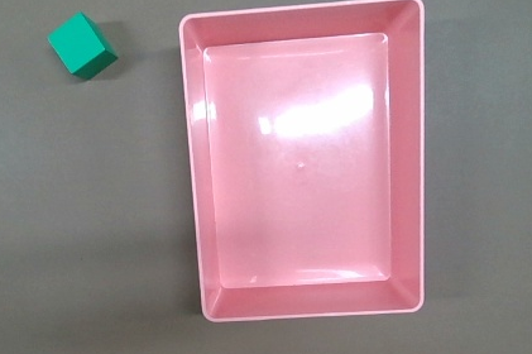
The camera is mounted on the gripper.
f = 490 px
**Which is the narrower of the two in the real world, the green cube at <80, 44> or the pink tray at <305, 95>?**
The green cube.

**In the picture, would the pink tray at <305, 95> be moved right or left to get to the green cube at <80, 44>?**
Left.

